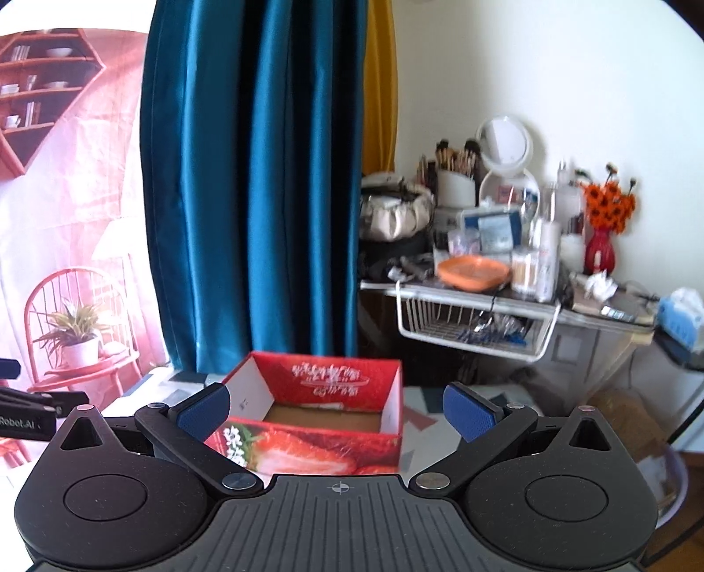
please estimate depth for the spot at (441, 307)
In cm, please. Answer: about 88.6 cm
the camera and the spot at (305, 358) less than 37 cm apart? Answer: no
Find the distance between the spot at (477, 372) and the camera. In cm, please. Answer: about 108.7 cm
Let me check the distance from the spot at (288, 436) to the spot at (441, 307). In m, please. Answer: about 0.598 m
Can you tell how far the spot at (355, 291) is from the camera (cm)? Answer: about 75.6 cm
